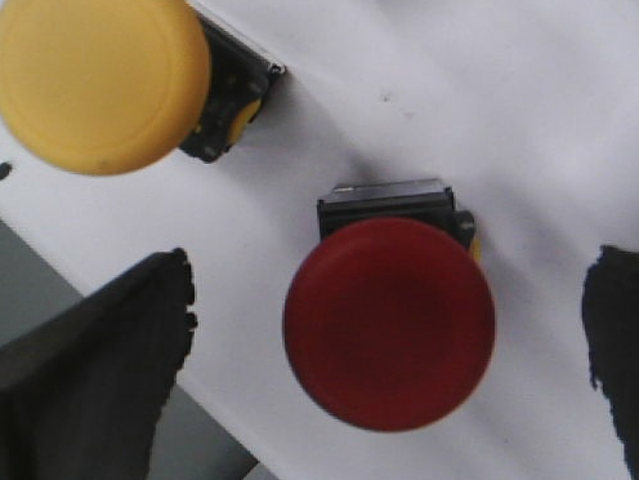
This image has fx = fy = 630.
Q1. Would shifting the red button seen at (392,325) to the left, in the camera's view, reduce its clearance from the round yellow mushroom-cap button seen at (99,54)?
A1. yes

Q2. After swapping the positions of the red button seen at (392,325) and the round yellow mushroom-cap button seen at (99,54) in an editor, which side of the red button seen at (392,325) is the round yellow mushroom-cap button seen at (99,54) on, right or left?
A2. right

